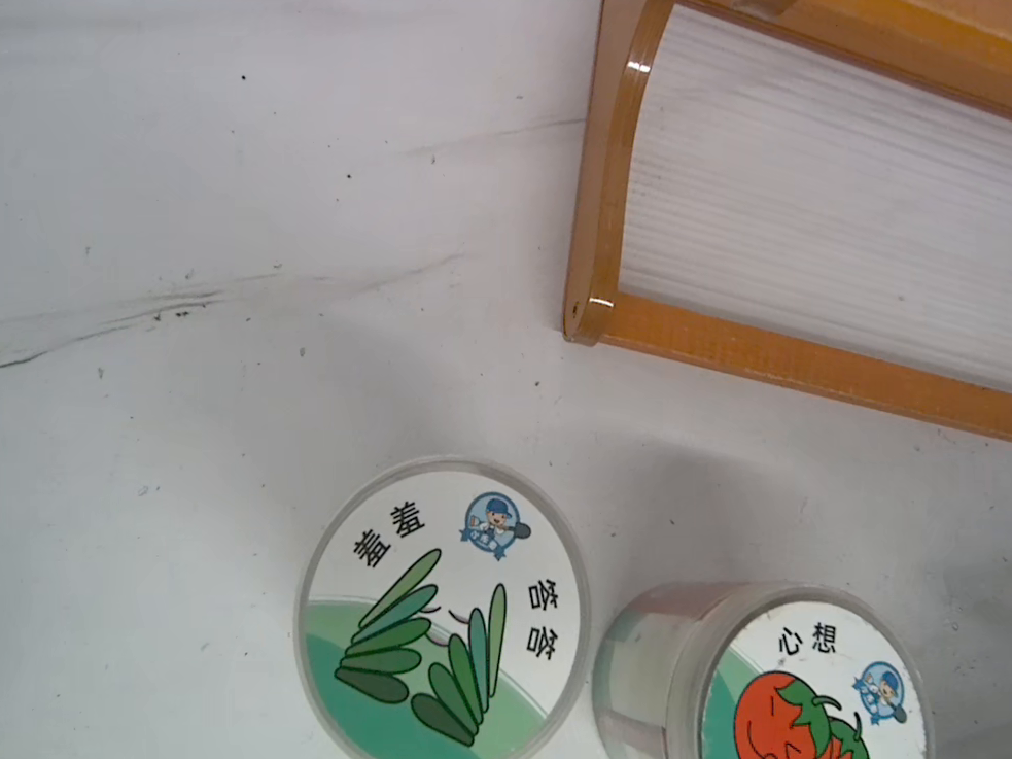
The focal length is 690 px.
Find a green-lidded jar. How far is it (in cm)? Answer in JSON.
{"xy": [441, 617], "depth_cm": 18.4}
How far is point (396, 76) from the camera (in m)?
0.30
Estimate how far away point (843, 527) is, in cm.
31.3
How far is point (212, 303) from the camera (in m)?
0.27
